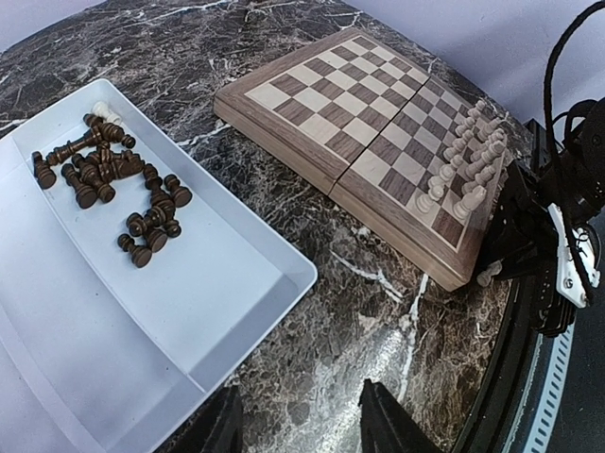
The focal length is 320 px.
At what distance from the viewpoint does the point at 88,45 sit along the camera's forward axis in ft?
1.04

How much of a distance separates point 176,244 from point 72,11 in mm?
479

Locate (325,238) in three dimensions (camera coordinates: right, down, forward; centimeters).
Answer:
(2.5, 0.9, 26.3)

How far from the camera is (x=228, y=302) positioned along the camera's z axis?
0.709ft

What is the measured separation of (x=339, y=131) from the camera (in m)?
0.29

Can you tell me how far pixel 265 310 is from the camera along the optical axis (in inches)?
8.68

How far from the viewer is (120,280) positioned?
0.20 meters

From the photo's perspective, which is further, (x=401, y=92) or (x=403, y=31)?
(x=403, y=31)

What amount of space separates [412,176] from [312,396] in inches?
8.21

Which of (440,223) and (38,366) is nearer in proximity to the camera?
(38,366)

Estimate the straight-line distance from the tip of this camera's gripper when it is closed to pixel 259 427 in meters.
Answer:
0.12

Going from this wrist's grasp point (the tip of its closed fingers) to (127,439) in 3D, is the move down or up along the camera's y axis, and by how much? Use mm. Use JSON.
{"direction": "down", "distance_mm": 79}

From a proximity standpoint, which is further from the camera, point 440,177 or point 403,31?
point 403,31

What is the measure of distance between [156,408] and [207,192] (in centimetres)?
15.6

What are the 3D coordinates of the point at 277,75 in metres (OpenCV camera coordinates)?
(-0.018, -0.160, 0.315)

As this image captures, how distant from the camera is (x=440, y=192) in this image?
281 mm

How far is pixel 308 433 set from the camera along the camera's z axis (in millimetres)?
187

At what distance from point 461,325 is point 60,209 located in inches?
13.85

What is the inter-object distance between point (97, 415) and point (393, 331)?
0.22 meters

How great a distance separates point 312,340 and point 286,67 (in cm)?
27.7

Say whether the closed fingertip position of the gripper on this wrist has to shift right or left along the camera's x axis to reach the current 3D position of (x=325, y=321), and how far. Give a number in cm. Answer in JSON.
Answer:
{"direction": "right", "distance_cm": 2.0}

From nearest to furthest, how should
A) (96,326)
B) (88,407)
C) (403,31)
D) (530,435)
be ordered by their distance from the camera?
(88,407), (96,326), (530,435), (403,31)

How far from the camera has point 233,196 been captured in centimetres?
21.7

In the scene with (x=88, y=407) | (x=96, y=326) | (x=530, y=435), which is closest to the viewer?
(x=88, y=407)

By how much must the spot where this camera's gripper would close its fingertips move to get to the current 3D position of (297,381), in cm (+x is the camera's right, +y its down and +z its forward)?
(-0.1, 5.0, 11.1)

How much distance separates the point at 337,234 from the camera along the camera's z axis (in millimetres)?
268

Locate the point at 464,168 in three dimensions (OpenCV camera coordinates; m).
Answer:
(0.186, -0.065, 0.319)
